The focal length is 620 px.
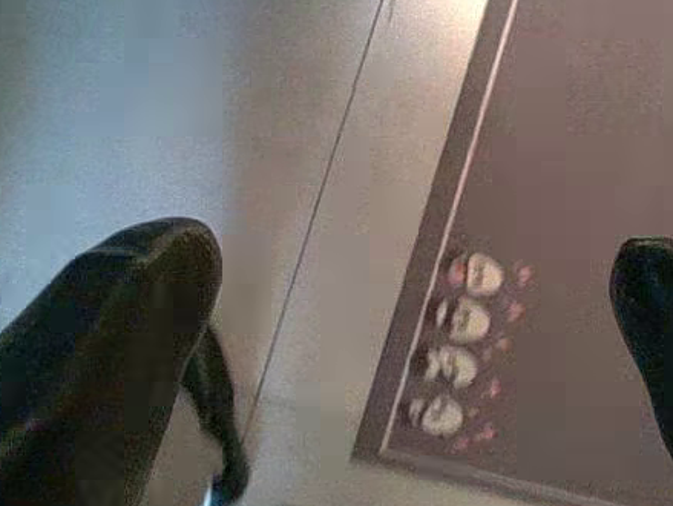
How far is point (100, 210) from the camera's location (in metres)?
0.589

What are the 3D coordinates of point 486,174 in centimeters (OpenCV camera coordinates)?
(14.7, -7.7, 59.6)

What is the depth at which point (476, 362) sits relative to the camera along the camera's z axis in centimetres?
61.5

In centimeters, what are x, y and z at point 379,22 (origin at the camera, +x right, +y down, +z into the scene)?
(4.1, -22.2, 58.2)

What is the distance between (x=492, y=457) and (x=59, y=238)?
1.541ft

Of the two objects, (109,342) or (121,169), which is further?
(121,169)

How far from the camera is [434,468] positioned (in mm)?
629

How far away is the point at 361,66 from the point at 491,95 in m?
0.130

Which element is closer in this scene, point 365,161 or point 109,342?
point 109,342

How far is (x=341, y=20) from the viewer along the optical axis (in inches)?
22.81

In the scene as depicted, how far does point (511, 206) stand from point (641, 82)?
0.604ft

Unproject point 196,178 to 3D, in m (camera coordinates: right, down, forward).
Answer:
(-0.130, -0.070, 0.586)

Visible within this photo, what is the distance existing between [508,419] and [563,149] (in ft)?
0.900

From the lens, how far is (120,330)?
7.1 centimetres

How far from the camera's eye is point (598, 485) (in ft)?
2.107

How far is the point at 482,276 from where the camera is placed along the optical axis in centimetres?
60.1

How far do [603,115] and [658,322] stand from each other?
0.576m

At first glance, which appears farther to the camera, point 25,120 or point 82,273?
point 25,120

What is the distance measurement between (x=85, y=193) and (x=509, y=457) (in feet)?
1.592

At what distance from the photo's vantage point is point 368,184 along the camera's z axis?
595 mm

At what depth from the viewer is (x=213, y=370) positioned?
0.601 meters
